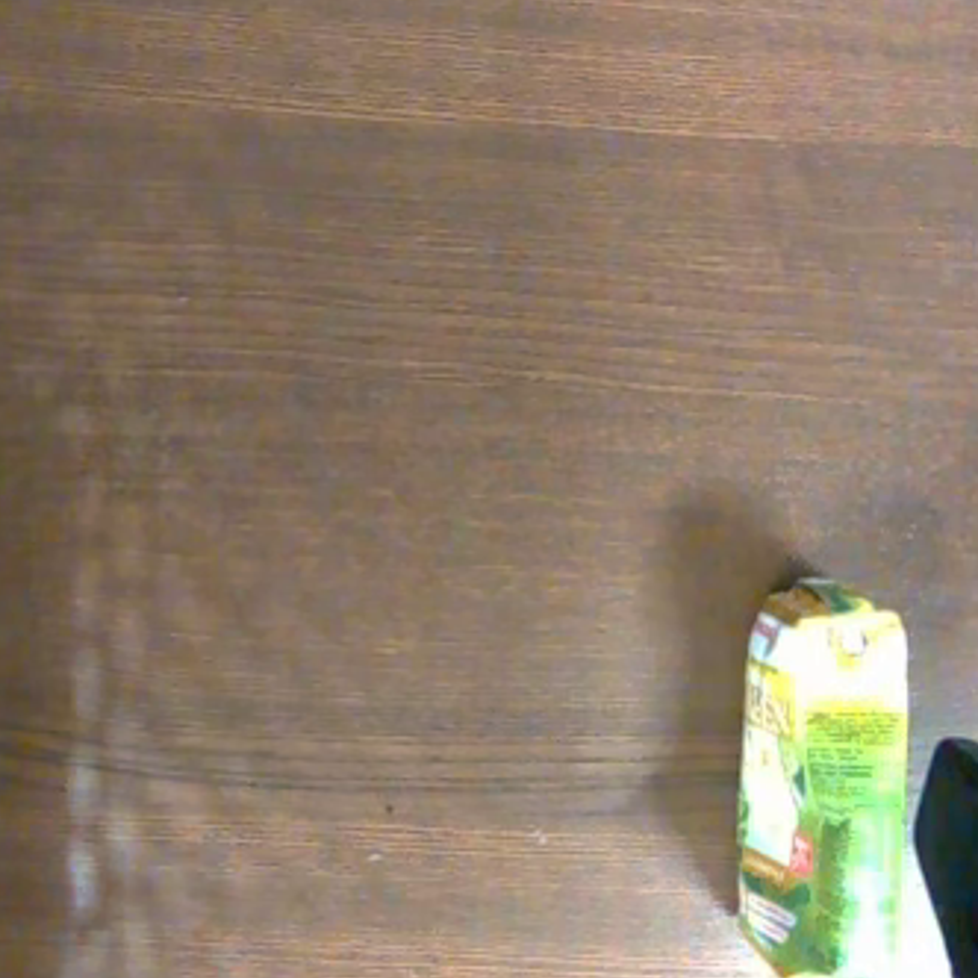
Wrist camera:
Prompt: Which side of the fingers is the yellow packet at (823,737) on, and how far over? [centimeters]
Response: The lateral move that lines the hand up with the yellow packet at (823,737) is 12.4 centimeters right.

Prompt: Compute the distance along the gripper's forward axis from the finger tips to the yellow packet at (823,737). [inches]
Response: The forward offset of the yellow packet at (823,737) from the gripper's fingertips along the gripper's axis is 7.1 inches.

